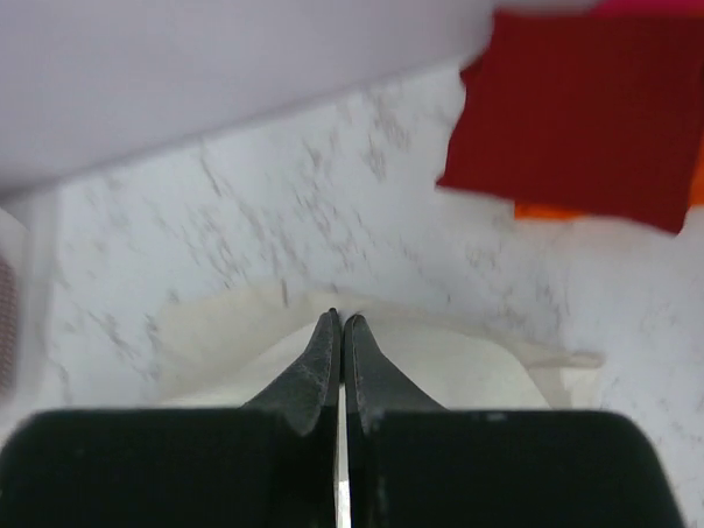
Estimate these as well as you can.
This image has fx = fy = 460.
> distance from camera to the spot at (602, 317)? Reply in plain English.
It's roughly 0.448 meters from the lens.
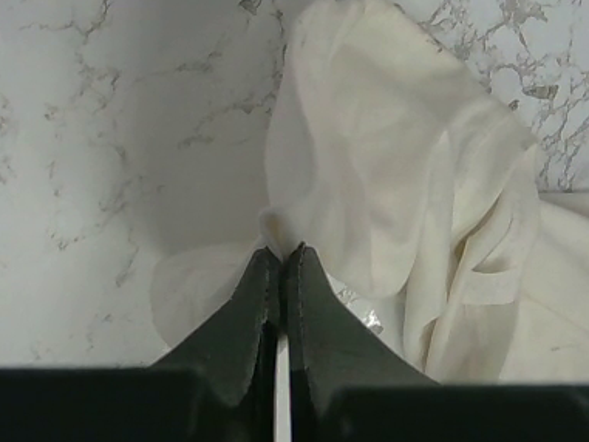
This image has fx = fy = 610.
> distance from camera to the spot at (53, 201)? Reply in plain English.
It's roughly 0.265 meters from the lens.
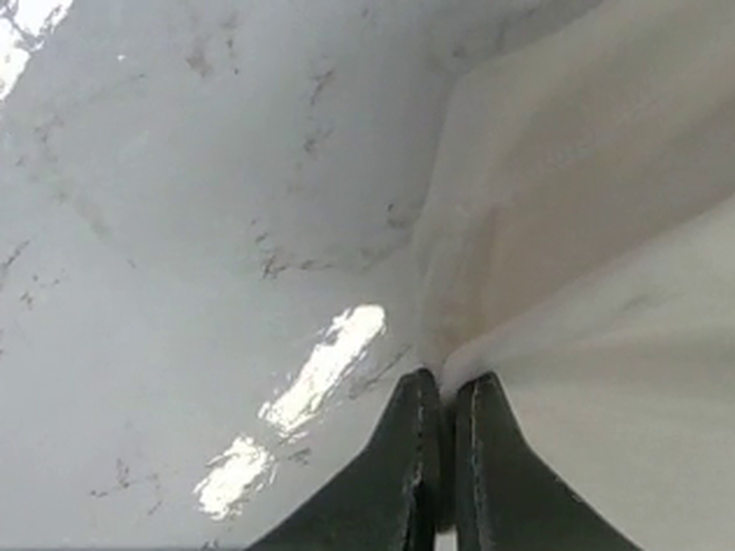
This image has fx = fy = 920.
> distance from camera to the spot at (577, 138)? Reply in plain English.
It's roughly 0.170 meters from the lens.
